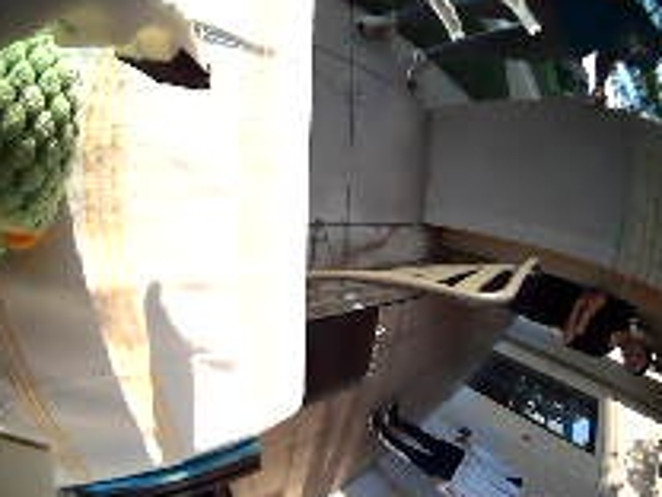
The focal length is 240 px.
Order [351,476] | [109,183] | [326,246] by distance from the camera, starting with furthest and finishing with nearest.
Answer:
1. [351,476]
2. [326,246]
3. [109,183]

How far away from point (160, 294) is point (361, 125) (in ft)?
3.879

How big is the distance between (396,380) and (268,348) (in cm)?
219.5

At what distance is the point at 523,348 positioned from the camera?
4045 mm

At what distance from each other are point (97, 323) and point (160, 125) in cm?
8.3

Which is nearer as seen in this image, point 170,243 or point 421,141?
point 170,243

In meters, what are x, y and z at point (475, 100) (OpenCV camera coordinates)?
(1.320, -1.351, 1.788)

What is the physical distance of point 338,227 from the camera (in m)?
1.098

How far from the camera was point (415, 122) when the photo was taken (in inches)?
52.43

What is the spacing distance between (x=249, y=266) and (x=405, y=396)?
2.671 meters

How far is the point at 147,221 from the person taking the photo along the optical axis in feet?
0.250

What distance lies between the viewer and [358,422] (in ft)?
5.616

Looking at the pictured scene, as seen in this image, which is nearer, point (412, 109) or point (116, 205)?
point (116, 205)

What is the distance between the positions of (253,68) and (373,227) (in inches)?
46.73

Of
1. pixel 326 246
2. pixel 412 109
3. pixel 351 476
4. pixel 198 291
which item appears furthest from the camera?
pixel 351 476

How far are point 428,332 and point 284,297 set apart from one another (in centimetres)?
226.6

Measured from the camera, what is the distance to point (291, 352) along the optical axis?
0.429 ft

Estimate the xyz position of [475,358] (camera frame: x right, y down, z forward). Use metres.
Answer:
(2.666, 1.919, 3.696)

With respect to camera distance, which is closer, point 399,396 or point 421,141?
point 421,141

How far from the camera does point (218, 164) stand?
0.090 meters

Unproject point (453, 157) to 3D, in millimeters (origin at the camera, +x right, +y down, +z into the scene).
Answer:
(729, -543, 1301)

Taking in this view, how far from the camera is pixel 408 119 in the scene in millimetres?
1293

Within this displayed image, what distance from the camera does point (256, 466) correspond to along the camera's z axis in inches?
8.46
